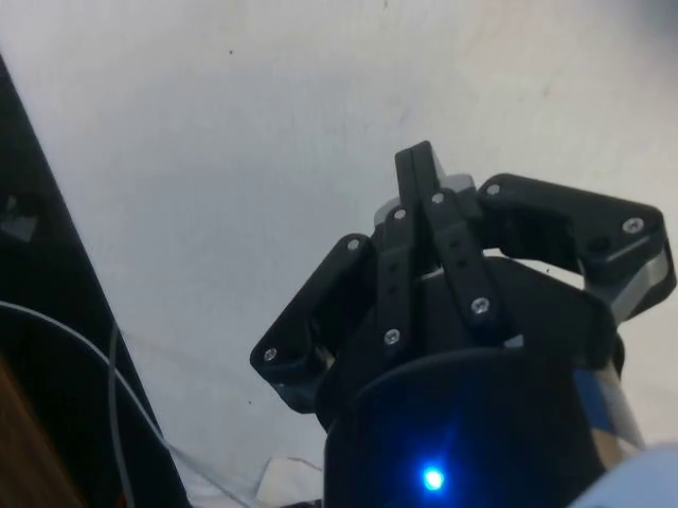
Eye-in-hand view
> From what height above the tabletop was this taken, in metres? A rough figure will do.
0.44 meters
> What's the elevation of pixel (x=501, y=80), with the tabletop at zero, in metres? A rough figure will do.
0.00 meters
